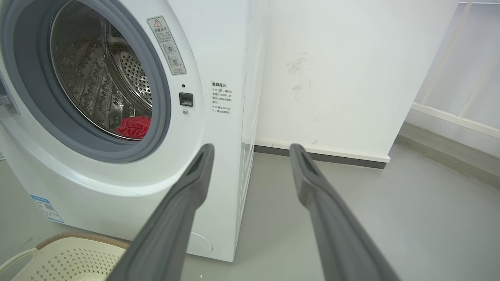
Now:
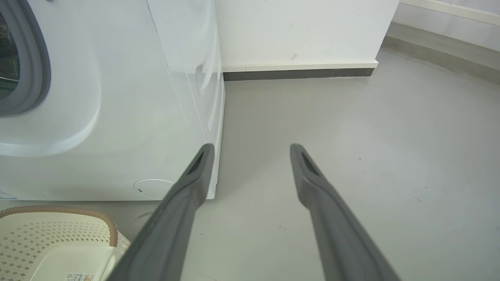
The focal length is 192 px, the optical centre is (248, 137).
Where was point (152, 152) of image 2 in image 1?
[202, 209]
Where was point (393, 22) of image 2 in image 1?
[405, 123]
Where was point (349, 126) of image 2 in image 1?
[362, 214]
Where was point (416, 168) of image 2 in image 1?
[425, 266]
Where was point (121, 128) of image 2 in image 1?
hidden
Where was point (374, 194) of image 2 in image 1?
out of view
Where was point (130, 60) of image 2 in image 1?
[219, 152]
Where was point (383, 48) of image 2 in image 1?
[395, 144]
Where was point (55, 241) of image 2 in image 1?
[89, 269]
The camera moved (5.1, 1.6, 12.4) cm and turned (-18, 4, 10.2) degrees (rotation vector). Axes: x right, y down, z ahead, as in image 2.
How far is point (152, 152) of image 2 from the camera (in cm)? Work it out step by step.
Match in image 1: (202, 209)
Lens distortion: small
With the camera's turn undone = (202, 209) rotated by (18, -4, -10.2) degrees = (199, 154)
Parallax in x = 199 - 152 = 47 px
Pixels from centre = 199 - 248 = -49 px
Depth = (focal length · move right - pixels from centre · move ahead) / parallax = (192 · 5.1 - (-49) · 12.4) / 47 = (979.2 - (-607.6)) / 47 = 1586.8 / 47 = 33.8 cm
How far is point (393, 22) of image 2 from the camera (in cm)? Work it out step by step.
Match in image 1: (405, 123)
Lens distortion: too large to triangulate
Depth ≈ 118.1 cm
